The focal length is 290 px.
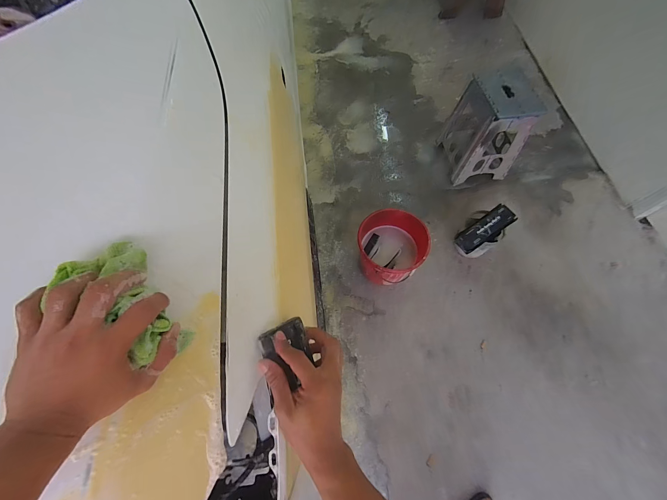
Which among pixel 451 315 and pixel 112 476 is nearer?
pixel 112 476

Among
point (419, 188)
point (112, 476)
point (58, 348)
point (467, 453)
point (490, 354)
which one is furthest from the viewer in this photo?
point (419, 188)

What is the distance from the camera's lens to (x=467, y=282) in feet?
4.221

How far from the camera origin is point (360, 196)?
58.81 inches

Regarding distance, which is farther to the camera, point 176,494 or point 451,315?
point 451,315

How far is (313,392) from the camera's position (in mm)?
316

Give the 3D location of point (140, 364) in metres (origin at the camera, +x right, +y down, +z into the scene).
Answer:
(-0.180, 0.107, 0.267)

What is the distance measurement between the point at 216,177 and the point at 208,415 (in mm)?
287

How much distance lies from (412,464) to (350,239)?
0.898 meters

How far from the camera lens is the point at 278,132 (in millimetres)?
472

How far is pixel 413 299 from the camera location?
1.229 metres

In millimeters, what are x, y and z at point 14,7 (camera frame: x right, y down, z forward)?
(-406, -309, 365)

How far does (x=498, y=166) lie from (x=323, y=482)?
162.6 cm

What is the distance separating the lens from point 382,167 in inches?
61.82

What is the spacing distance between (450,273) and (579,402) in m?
0.670

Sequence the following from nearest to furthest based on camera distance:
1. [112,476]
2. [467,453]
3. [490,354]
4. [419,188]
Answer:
[112,476] → [467,453] → [490,354] → [419,188]

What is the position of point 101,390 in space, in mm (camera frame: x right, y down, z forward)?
(-199, 120, 245)

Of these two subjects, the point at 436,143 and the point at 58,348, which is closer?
the point at 58,348

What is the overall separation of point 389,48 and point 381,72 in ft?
0.860

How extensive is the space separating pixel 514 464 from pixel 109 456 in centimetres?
124.9

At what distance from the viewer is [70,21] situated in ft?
1.159

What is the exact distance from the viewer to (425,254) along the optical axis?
1067 millimetres

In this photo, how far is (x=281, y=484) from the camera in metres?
0.376
